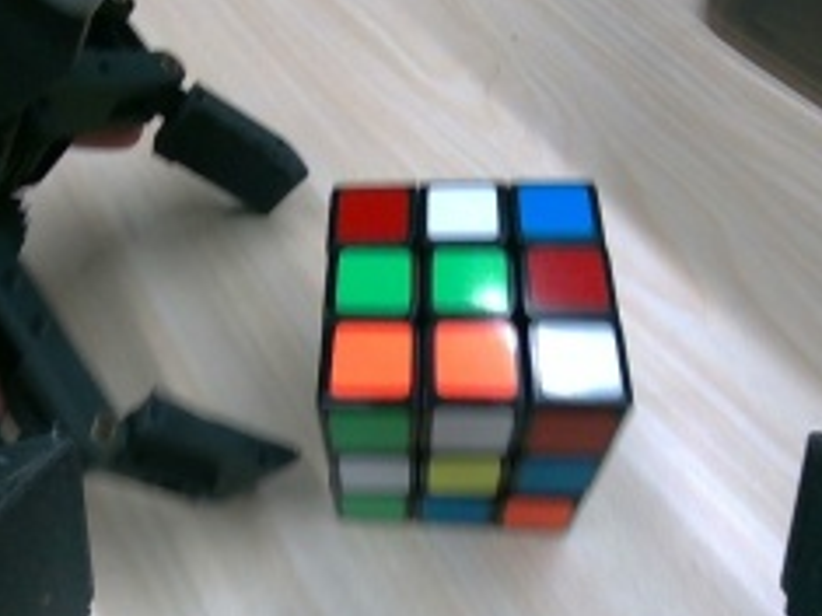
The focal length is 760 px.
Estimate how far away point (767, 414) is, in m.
0.19
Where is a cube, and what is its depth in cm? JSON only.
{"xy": [473, 351], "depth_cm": 13.8}
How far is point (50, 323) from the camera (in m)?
0.15
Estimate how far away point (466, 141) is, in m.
0.25
